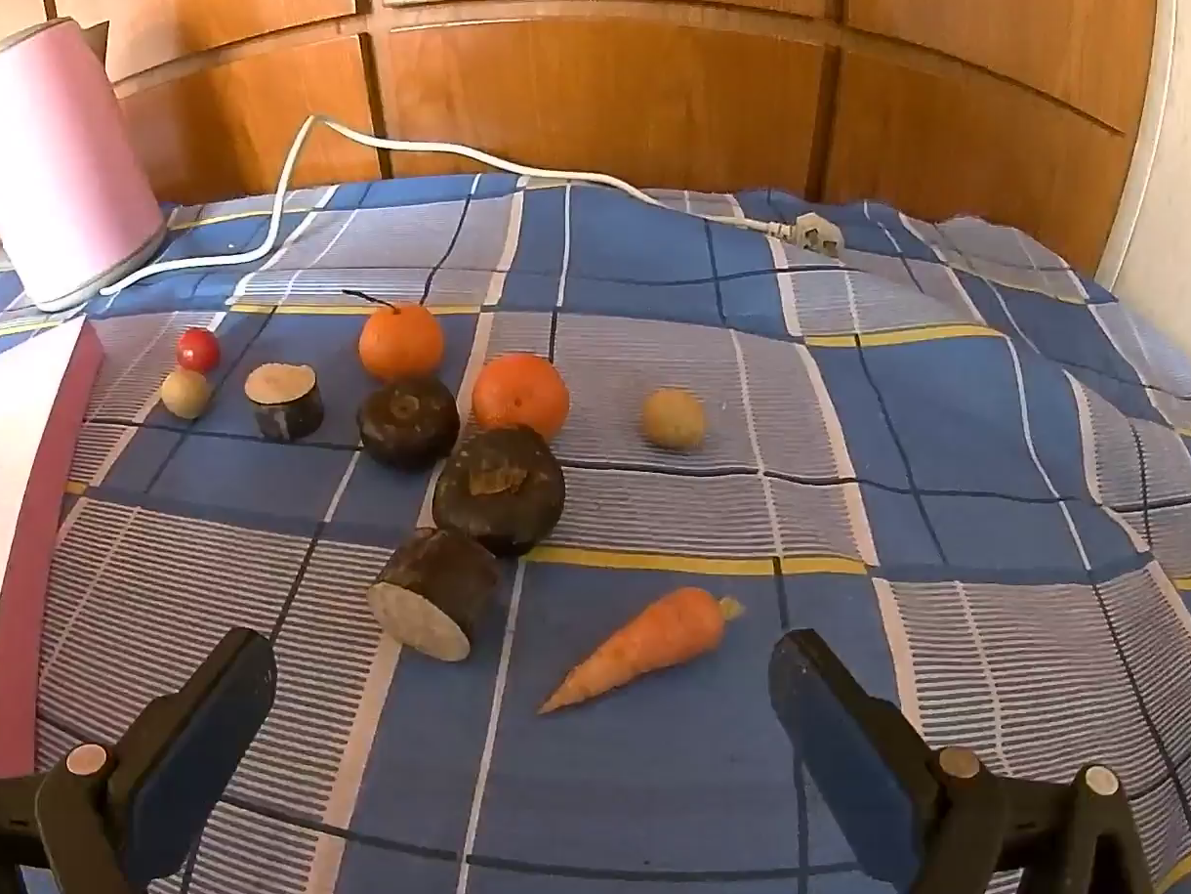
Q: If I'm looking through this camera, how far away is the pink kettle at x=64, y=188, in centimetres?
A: Around 32.5 centimetres.
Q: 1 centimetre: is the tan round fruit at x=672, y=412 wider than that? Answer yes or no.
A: Yes.
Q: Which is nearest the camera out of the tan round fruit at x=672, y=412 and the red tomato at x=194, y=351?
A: The tan round fruit.
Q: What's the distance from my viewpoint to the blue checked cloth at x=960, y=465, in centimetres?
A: Around 22.7 centimetres.
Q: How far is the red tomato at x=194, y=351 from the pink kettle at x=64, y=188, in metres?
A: Around 0.234 metres.
